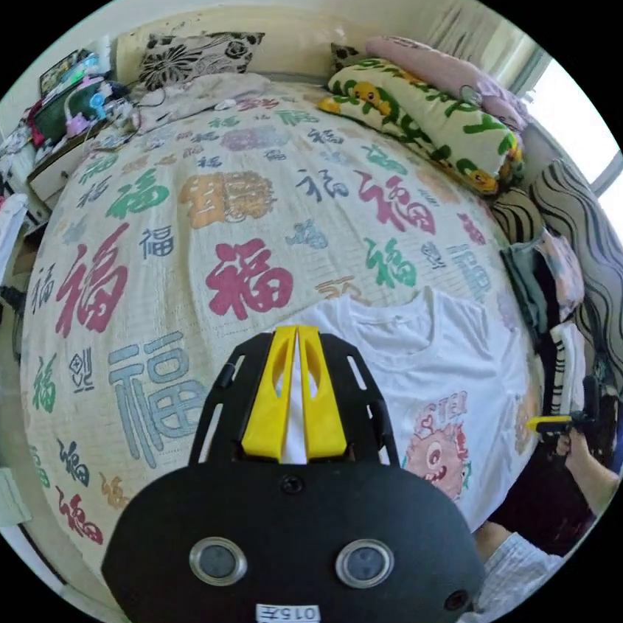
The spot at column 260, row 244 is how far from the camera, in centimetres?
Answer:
33.9 cm.
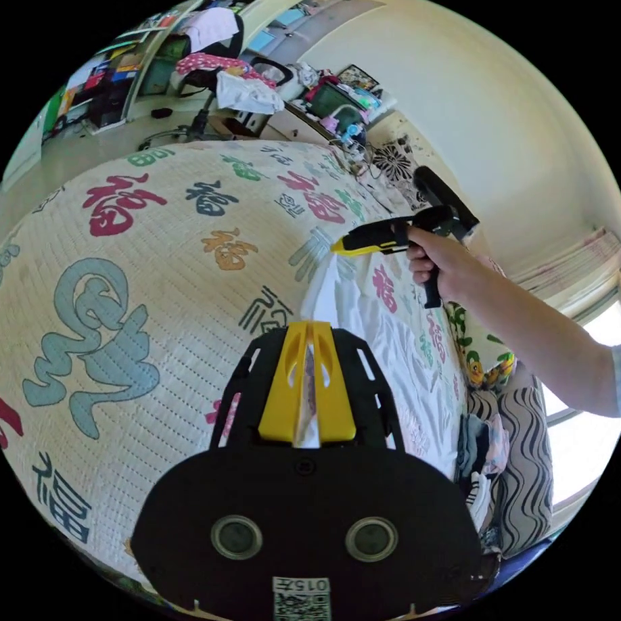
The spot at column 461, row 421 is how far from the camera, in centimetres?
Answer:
69.9 cm.
